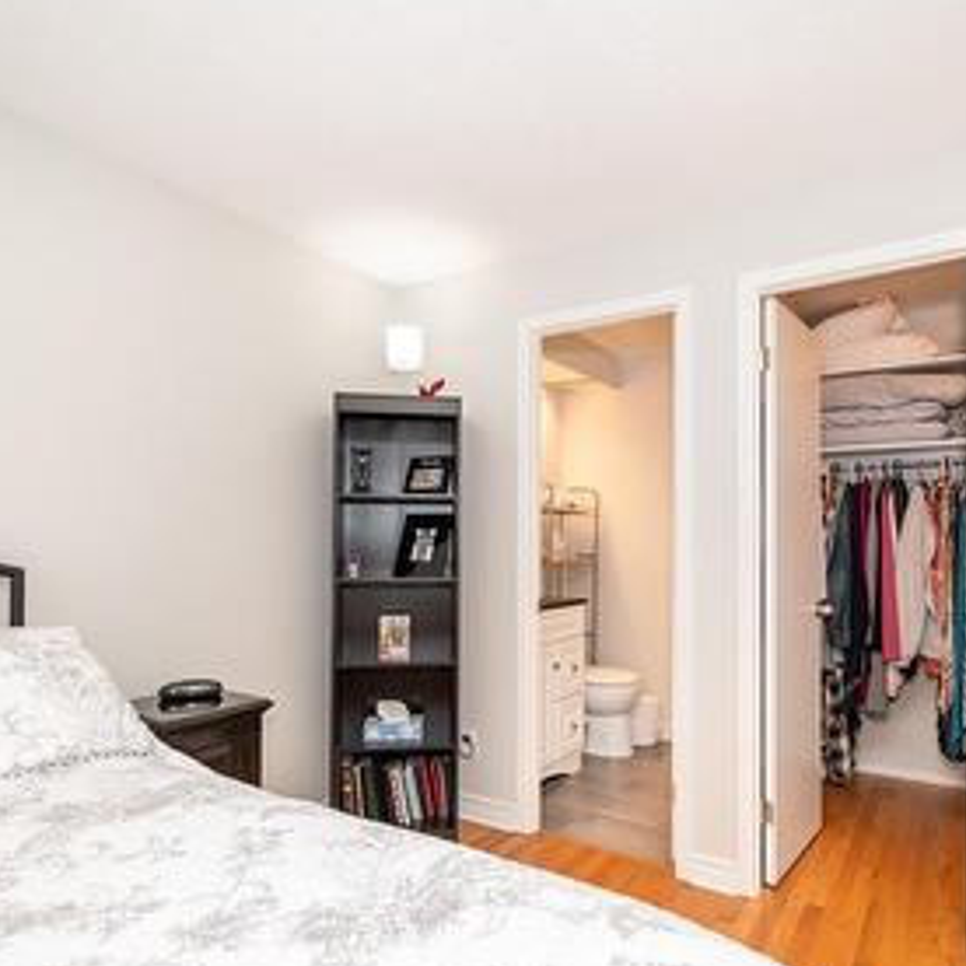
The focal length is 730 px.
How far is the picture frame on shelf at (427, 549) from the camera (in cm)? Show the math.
Opposite edges: (423, 514), (423, 576)
True span ≈ 26.2 cm
Span in the image = 576 - 514 = 62 px
Distance = focal length * true span / span in the image = 730 * 26.2 / 62 = 308.5 cm
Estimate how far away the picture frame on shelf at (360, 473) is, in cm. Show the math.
Opposite edges: (361, 445), (359, 494)
True span ≈ 20.4 cm
Span in the image = sqrt((361 - 359)^2 + (494 - 445)^2) = 49 px
Distance = focal length * true span / span in the image = 730 * 20.4 / 49 = 303.9 cm
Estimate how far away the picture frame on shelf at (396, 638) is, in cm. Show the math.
Opposite edges: (394, 612), (394, 663)
True span ≈ 21.1 cm
Span in the image = 663 - 612 = 51 px
Distance = focal length * true span / span in the image = 730 * 21.1 / 51 = 302.0 cm
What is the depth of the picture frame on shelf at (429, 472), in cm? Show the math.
Opposite edges: (405, 474), (454, 474)
True span ≈ 20.0 cm
Span in the image = 454 - 405 = 49 px
Distance = focal length * true span / span in the image = 730 * 20.0 / 49 = 298.0 cm
